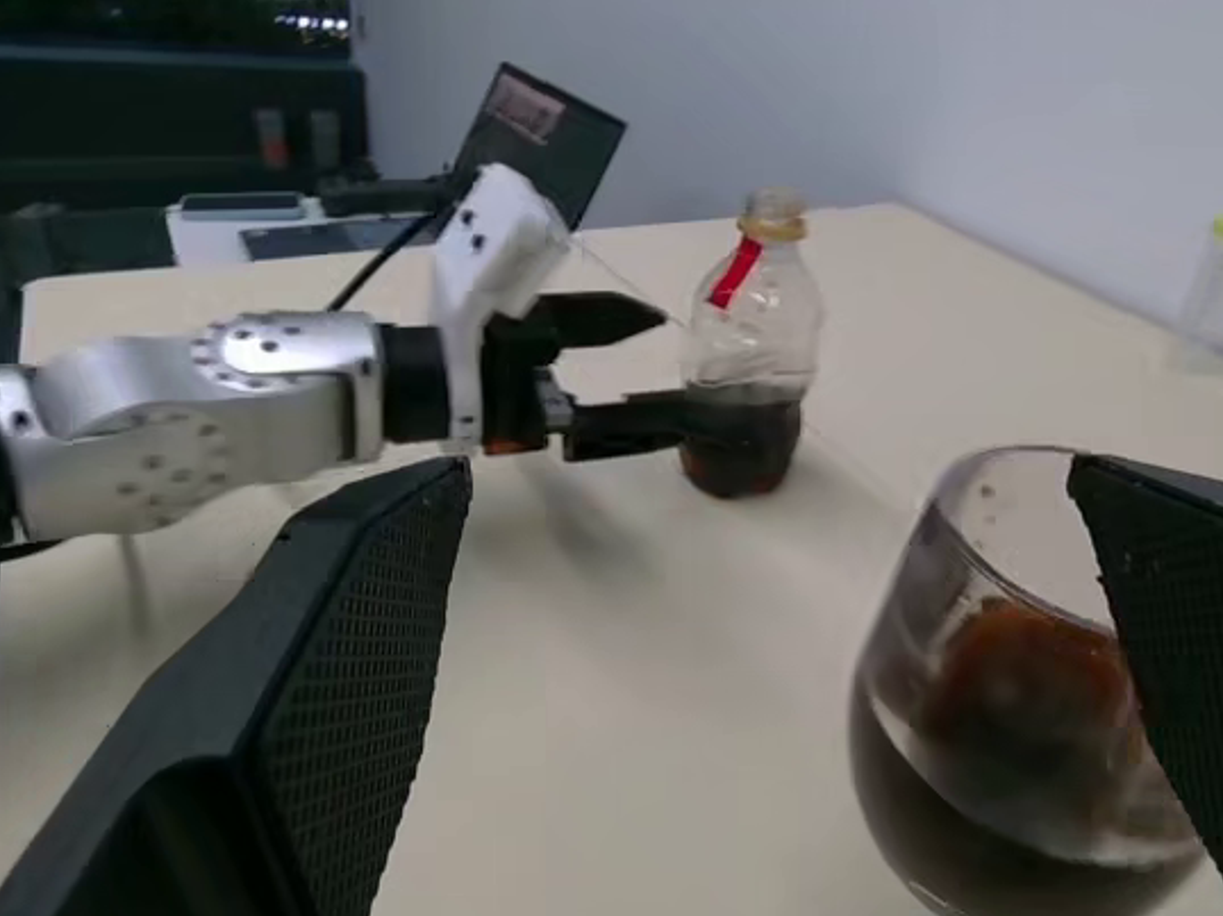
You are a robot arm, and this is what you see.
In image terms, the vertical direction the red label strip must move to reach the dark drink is down.
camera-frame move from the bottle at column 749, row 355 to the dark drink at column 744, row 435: 0.1 cm left, 3.8 cm down and 1.1 cm forward
